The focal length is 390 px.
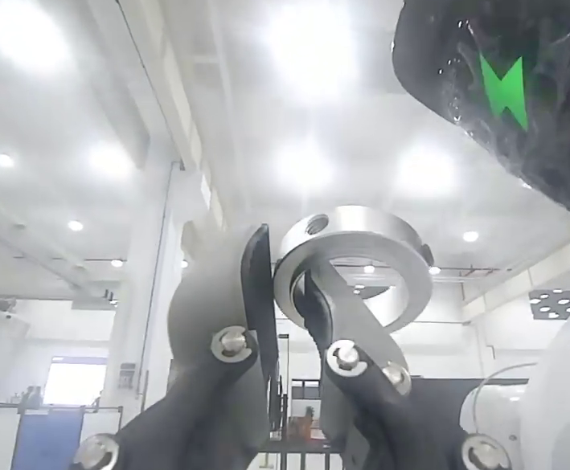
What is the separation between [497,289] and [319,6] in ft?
21.422

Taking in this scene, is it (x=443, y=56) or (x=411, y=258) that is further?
(x=443, y=56)

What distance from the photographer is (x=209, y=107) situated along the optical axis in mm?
5284

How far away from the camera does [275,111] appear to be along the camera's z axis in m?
5.273

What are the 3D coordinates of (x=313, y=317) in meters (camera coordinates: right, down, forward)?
(0.009, 0.027, 0.123)

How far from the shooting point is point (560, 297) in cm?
761.8

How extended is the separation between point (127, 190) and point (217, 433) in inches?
234.74

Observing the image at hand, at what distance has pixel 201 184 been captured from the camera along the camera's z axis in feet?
19.569

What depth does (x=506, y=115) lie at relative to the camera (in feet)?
0.856

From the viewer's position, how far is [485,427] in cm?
34.5

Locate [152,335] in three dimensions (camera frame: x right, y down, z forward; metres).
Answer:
(-1.872, 1.416, 5.353)

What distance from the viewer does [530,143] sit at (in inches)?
10.03

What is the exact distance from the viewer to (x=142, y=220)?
18.625 feet

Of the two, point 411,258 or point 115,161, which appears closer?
point 411,258

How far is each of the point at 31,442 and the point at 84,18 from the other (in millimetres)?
4473

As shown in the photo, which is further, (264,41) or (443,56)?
(264,41)

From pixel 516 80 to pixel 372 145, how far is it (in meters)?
5.630
